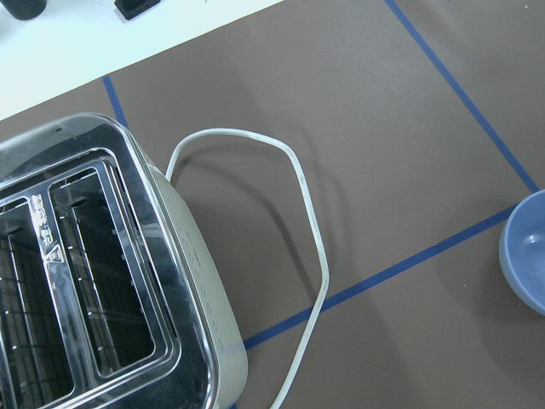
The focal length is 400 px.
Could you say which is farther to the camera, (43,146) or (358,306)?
(358,306)

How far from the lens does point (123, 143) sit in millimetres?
294

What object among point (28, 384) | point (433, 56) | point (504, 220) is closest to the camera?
point (28, 384)

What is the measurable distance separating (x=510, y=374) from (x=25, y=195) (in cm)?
46.0

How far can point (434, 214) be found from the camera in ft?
1.46

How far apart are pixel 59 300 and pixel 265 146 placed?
294 mm

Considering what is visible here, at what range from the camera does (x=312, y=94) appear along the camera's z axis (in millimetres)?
510

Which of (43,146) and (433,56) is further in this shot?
(433,56)

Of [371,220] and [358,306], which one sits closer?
[358,306]

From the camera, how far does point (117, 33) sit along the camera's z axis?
2.232 feet

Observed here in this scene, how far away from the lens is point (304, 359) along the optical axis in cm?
40.1

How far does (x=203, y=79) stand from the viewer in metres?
0.53

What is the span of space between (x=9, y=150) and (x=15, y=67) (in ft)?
1.57

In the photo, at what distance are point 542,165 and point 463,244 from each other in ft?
0.46

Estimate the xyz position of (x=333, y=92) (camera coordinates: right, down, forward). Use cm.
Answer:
(7.8, -14.6, 50.9)

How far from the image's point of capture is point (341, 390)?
1.277 feet

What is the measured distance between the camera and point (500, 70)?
507 mm

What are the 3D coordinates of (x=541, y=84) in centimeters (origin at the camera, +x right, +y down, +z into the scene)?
(33.9, -15.3, 49.7)

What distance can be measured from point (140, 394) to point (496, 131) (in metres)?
0.47

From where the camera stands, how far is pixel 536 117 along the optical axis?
0.48m

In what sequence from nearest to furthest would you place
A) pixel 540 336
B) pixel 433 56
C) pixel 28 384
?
pixel 28 384, pixel 540 336, pixel 433 56

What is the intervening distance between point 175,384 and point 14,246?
0.18m

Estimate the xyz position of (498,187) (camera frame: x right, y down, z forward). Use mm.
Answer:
(259, -22, 452)
